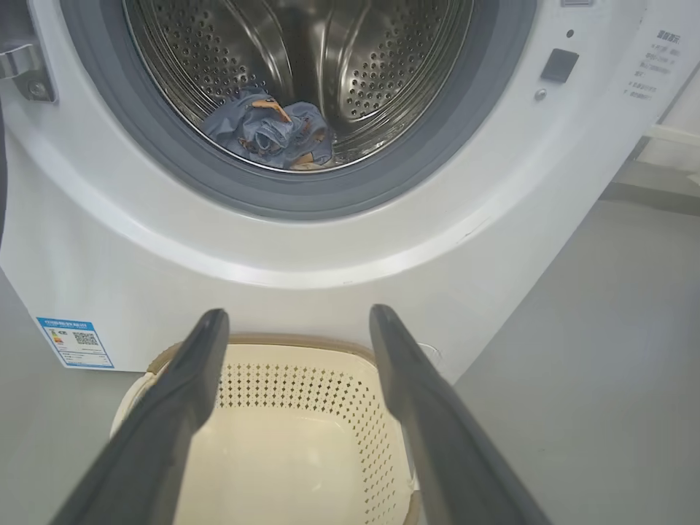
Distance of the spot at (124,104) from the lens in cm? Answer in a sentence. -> In this image, the depth of the spot at (124,104) is roughly 23.6 cm.
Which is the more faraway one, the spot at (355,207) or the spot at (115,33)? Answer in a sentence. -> Of the spot at (355,207) and the spot at (115,33), the one farther from the camera is the spot at (355,207).
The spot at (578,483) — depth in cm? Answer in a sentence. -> The depth of the spot at (578,483) is 48.2 cm.
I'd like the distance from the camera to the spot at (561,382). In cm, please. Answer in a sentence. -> The photo places the spot at (561,382) at a depth of 60.3 cm.
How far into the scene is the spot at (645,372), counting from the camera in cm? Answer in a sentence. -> The distance from the camera to the spot at (645,372) comes out to 66.0 cm.
